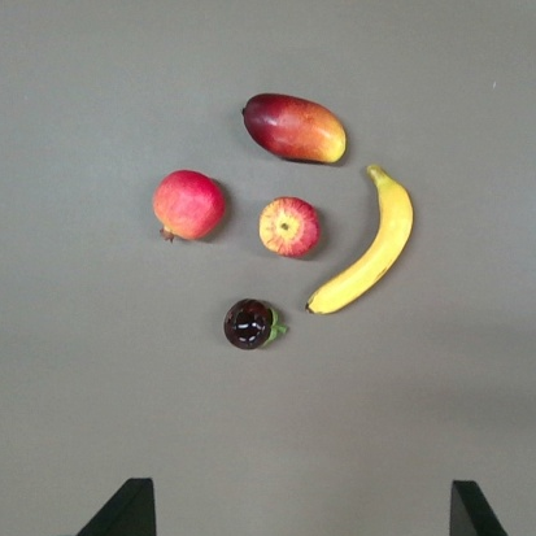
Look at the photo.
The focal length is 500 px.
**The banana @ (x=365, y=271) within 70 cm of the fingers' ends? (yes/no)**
yes

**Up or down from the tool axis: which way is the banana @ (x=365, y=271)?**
up

